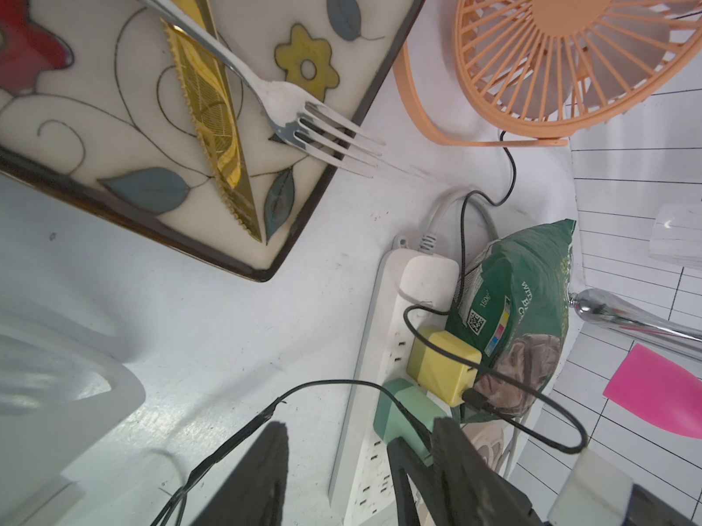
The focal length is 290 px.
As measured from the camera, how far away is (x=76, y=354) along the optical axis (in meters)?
0.121

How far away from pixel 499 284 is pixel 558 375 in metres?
0.644

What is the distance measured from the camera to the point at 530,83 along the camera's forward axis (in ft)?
0.612

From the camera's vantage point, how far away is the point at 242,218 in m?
0.142

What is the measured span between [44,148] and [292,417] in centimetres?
20.3

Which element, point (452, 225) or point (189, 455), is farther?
point (452, 225)

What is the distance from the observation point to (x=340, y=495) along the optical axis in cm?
25.2

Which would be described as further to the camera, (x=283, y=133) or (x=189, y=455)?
(x=189, y=455)

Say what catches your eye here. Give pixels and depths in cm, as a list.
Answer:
- silver fork [278,98]: 13.6 cm
- gold serrated knife [216,114]: 12.2 cm

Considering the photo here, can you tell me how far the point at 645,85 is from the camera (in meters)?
0.157

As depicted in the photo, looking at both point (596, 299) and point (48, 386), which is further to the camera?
point (596, 299)

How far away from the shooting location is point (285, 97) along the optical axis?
0.455ft

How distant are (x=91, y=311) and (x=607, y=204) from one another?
24.52 inches

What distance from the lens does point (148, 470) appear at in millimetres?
163

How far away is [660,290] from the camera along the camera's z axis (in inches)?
22.43

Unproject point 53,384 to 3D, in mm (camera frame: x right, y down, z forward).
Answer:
(-130, 50, 124)

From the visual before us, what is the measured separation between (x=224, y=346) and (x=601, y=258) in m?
0.690

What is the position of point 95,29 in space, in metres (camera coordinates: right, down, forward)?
(-0.085, -0.073, 0.095)
